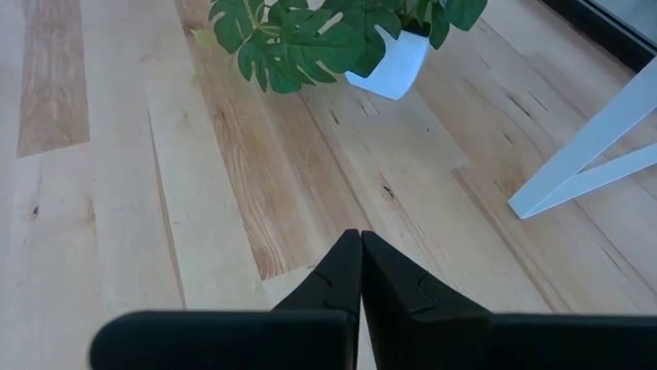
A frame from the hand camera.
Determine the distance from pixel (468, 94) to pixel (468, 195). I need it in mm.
110 millimetres.
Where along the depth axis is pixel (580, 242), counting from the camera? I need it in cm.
22.6 centimetres.
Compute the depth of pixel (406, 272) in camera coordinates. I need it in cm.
7.3 centimetres.
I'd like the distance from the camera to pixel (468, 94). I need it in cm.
29.9 centimetres.
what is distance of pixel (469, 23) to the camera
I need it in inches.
7.7 inches.
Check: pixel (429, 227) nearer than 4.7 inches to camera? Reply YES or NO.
NO.
